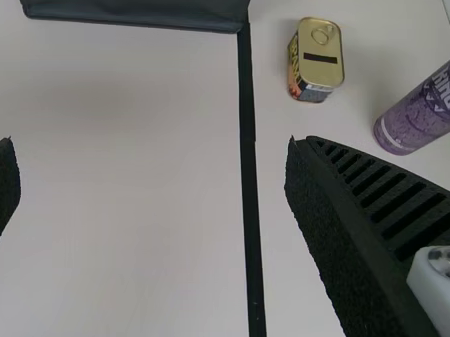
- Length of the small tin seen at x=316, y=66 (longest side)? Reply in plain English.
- The length of the small tin seen at x=316, y=66 is about 109 millimetres.
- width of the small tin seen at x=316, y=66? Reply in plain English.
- Side to side, the width of the small tin seen at x=316, y=66 is about 63 millimetres.
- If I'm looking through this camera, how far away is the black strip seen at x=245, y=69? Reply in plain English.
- The black strip seen at x=245, y=69 lies at roughly 519 millimetres from the camera.
